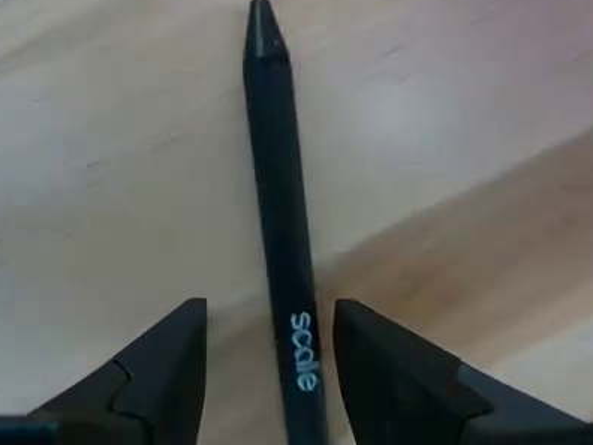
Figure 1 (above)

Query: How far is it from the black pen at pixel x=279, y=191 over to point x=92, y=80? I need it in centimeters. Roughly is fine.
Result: 4 centimetres.
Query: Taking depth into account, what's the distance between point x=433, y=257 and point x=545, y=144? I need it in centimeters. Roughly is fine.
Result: 3 centimetres.
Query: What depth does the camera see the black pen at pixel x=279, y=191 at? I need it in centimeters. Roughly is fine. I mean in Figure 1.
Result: 10 centimetres.
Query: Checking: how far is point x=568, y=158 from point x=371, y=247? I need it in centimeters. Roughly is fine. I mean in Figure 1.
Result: 5 centimetres.
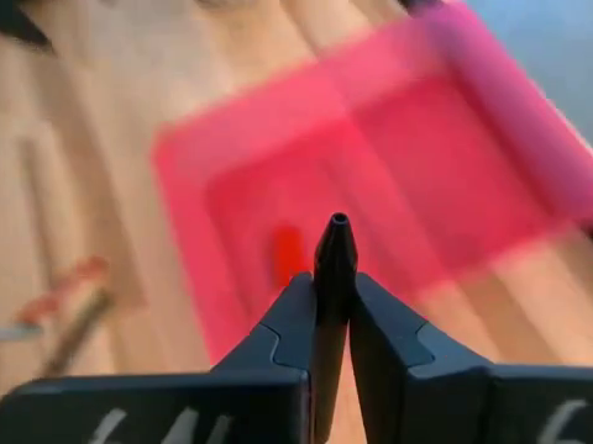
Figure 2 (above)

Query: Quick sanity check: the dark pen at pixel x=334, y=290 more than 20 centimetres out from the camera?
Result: Nope.
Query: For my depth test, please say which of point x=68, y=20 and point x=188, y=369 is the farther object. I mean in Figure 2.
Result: Point x=68, y=20.
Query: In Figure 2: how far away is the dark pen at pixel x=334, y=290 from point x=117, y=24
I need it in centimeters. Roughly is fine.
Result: 49 centimetres.
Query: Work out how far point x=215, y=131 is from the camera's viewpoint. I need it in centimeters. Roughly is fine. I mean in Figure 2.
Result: 32 centimetres.
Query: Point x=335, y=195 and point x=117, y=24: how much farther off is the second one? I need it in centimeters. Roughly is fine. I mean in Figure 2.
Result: 13 centimetres.
